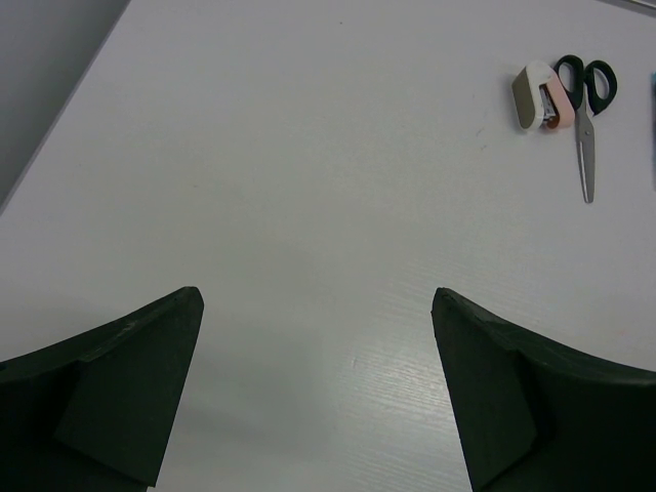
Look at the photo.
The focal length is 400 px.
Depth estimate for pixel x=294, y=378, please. 0.285 m
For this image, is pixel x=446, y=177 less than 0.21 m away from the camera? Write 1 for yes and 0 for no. 0
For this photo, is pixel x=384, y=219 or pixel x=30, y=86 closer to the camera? pixel x=384, y=219
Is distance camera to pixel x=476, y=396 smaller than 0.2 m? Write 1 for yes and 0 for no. 1
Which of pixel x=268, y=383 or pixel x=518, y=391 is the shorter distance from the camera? pixel x=518, y=391
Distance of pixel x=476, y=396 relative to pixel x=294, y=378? 0.198 m
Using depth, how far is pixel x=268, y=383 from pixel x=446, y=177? 0.224 m
